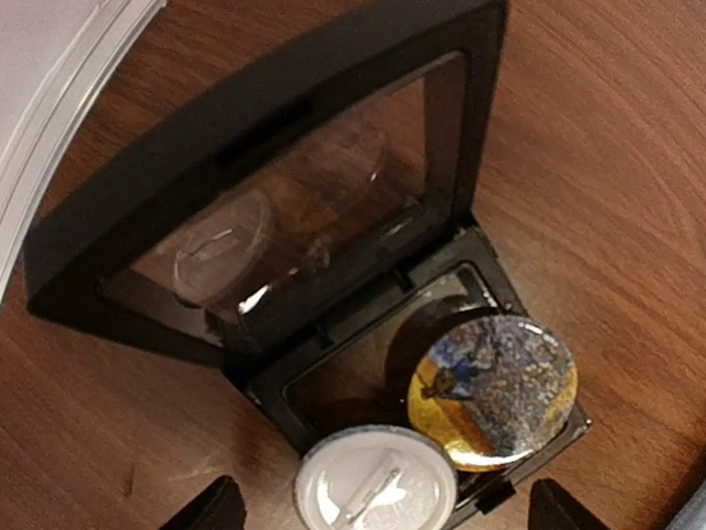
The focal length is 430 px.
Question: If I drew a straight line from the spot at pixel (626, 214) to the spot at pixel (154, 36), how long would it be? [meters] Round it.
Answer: 0.15 meters.

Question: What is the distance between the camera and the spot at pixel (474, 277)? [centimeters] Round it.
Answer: 10 centimeters.

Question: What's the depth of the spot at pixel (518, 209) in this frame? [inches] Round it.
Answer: 4 inches.

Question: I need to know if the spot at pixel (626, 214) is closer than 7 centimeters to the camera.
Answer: Nope.

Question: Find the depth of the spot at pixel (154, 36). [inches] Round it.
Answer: 4 inches.

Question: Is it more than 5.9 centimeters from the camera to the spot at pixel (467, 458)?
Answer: Yep.

